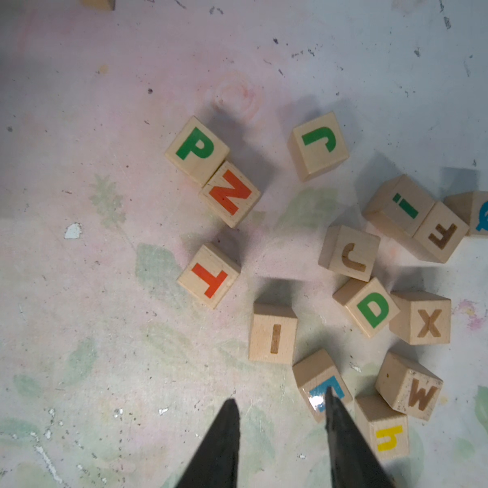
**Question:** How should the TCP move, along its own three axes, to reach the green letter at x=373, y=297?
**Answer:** 0.066 m to the right, 0.021 m down, 0.090 m forward

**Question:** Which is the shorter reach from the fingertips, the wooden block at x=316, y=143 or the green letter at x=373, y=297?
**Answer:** the green letter

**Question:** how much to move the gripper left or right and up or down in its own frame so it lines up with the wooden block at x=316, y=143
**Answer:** 0.026 m to the right, 0.066 m up

